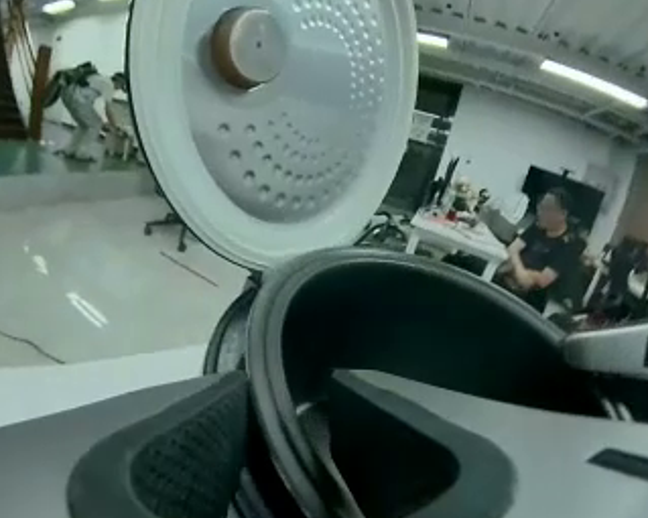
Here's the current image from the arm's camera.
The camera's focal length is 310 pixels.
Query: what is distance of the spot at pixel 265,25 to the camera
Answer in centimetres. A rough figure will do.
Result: 13
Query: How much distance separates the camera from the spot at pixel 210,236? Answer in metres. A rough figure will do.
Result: 0.15
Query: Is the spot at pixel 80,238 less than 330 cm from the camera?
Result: yes
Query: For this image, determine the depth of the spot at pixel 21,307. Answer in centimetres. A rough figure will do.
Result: 119
